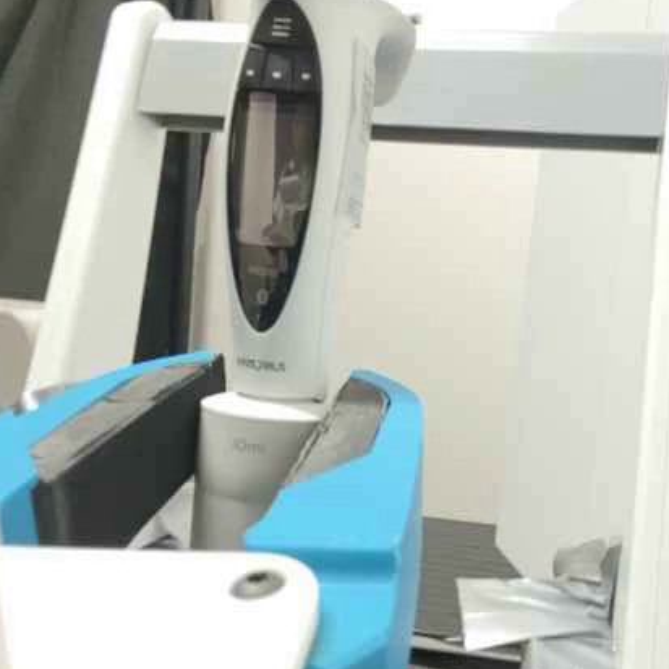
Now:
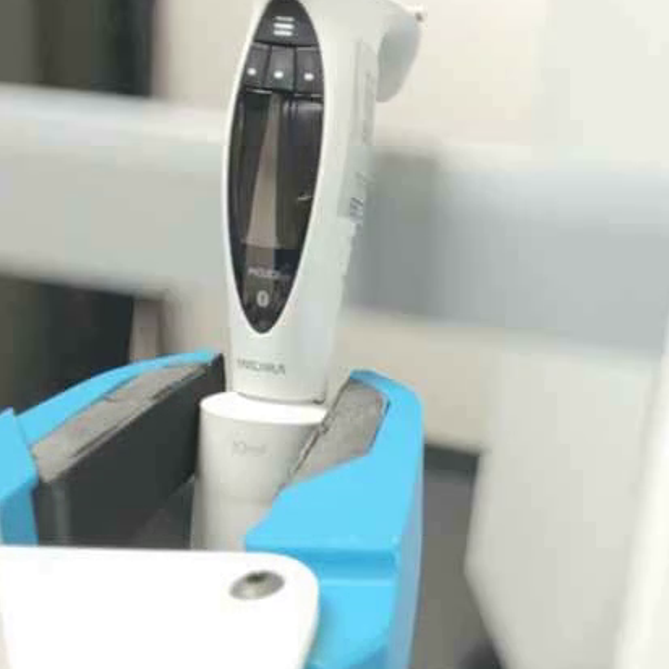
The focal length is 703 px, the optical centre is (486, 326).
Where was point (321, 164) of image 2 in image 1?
moved
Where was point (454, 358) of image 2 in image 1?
[447, 452]
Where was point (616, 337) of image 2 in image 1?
[614, 120]
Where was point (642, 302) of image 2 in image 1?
[629, 95]
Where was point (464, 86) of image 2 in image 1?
[455, 207]
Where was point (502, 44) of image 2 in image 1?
[487, 173]
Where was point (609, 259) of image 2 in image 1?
[607, 72]
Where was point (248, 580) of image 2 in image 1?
on the gripper
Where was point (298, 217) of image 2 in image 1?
moved
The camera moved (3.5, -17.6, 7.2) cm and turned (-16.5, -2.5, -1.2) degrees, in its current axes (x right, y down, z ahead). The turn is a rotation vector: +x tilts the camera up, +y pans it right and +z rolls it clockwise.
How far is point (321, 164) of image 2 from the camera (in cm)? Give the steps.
In image 1: it moved, so can't triangulate
Depth by eye ~ 11.6 cm
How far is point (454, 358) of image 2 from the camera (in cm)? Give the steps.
In image 1: (447, 452)
Lens distortion: small
With the camera's turn undone = (447, 452) rotated by (16.5, 2.5, 1.2) degrees = (478, 247)
Shift in y = 247 - 358 = -111 px
Pixels from centre = 247 - 326 = -79 px
Depth = (focal length * move down - pixels from centre * move ahead) / shift = (703 * (-17.6) - (-79) * 7.2) / (-111) = (-12372.8 - (-568.8)) / (-111) = -11804 / (-111) = 106.3 cm
